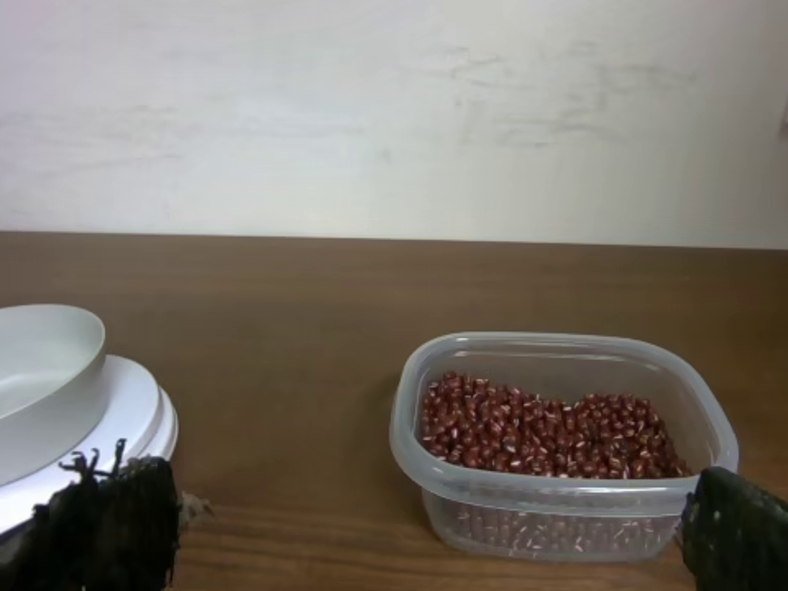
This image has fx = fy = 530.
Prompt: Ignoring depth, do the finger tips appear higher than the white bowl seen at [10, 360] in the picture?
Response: No

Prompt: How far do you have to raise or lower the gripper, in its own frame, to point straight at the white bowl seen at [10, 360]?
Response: 10.0 centimeters down

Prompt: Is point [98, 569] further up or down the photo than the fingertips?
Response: Down

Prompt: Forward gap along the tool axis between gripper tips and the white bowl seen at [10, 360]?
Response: 20.4 centimeters

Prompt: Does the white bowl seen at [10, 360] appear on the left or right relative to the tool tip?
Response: Left

